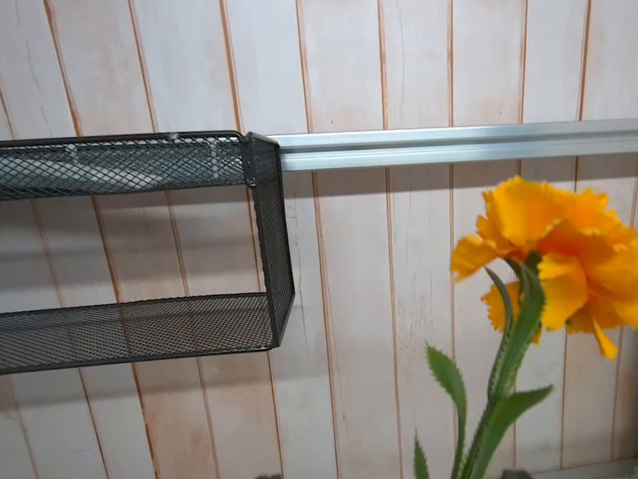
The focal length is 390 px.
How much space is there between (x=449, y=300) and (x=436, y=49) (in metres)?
0.238

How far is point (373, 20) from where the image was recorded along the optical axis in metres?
0.364

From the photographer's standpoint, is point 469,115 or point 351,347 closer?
point 469,115

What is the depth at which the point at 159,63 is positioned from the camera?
384 millimetres

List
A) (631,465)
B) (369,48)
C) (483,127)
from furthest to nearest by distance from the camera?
(631,465)
(369,48)
(483,127)

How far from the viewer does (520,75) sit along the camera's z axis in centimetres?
36.1

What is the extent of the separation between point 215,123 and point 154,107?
2.05 inches

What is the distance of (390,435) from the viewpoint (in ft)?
1.454

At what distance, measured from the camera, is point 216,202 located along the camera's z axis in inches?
15.99

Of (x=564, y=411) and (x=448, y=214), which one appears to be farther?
(x=564, y=411)

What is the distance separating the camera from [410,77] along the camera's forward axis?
37.0cm

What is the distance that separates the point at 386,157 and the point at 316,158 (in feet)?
0.205

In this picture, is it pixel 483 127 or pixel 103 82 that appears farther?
pixel 103 82

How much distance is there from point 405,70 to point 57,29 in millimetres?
297

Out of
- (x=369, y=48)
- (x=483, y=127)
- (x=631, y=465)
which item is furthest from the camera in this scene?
(x=631, y=465)

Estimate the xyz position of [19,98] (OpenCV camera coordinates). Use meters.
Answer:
(-0.248, -0.111, 0.397)

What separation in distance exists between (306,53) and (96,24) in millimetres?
174

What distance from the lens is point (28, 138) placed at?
403 mm

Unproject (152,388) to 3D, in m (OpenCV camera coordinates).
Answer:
(-0.170, 0.151, 0.446)

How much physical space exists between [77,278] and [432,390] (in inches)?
15.13

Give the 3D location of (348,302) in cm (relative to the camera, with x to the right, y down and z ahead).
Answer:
(3.5, 6.4, 41.7)

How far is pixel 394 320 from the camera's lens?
417 millimetres

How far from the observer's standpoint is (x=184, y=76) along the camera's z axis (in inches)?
15.18
